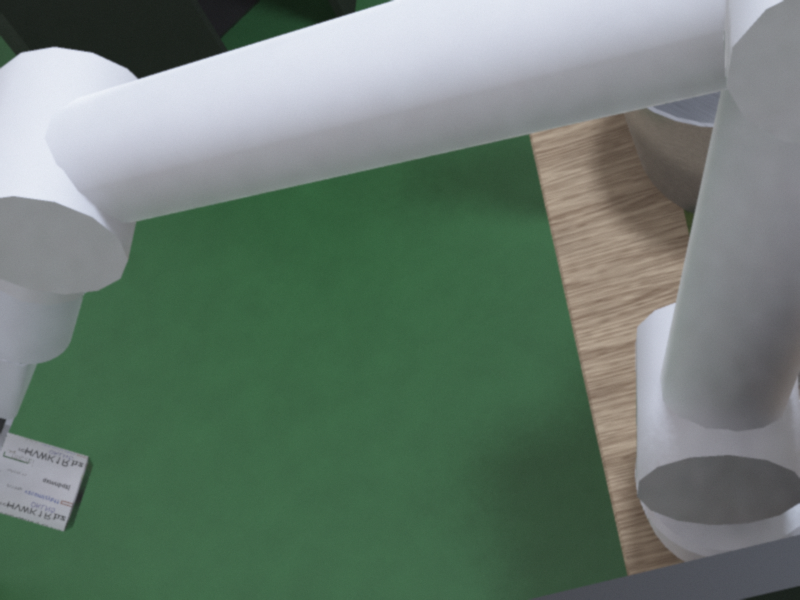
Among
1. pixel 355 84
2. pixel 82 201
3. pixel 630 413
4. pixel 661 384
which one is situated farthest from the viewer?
pixel 630 413

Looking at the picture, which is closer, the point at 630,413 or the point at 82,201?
the point at 82,201

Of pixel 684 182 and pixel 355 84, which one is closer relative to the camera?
pixel 355 84

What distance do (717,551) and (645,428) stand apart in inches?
4.18

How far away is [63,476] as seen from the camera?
3.154 ft

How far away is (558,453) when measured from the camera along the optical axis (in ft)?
6.216

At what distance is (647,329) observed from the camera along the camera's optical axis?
0.837m

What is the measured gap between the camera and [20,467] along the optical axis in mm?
956

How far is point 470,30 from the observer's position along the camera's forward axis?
58.7 centimetres

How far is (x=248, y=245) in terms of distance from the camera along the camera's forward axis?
89.13 inches

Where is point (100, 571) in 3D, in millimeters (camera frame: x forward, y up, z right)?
(2026, -384, -424)

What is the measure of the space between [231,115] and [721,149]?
22.4 centimetres

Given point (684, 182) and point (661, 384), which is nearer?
point (661, 384)

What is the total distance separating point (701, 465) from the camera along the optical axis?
2.543 feet

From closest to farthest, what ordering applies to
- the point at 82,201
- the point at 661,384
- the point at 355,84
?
the point at 355,84, the point at 82,201, the point at 661,384

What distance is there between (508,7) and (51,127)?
11.29 inches

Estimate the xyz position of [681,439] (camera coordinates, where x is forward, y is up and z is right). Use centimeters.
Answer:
(77.7, -7.6, 15.3)

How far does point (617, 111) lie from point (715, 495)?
0.304 metres

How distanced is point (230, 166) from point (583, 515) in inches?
48.95

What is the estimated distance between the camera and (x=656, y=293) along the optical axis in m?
1.006

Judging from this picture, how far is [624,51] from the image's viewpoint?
1.805ft

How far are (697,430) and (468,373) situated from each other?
1.233m

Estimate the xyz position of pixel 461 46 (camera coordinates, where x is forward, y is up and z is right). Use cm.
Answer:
(58.9, 10.4, 2.5)
